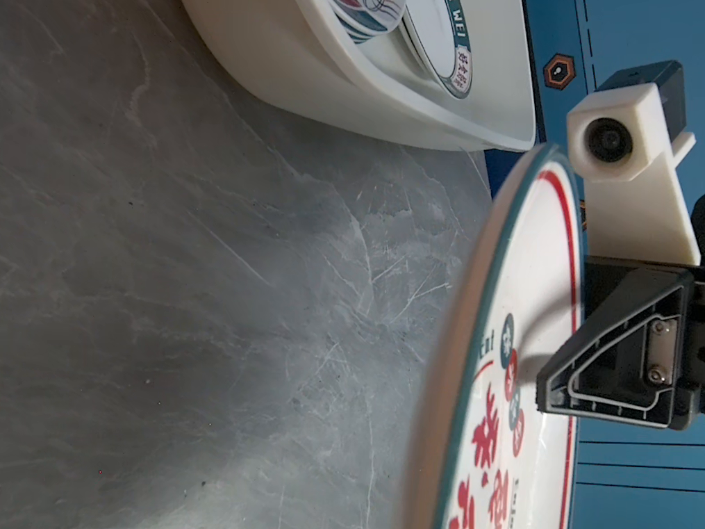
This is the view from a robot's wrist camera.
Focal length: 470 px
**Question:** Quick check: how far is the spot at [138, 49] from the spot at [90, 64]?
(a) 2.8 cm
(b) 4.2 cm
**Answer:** (a)

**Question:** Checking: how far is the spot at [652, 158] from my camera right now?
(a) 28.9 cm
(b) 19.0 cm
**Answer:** (b)

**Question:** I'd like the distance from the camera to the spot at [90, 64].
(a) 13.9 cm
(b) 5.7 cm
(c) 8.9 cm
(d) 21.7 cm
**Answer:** (d)

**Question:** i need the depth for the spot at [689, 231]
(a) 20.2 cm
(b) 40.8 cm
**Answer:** (a)

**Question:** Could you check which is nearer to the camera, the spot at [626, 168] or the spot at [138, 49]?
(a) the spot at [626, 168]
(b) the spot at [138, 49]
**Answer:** (a)

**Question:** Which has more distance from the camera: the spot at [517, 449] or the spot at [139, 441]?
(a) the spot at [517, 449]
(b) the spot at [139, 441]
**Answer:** (b)

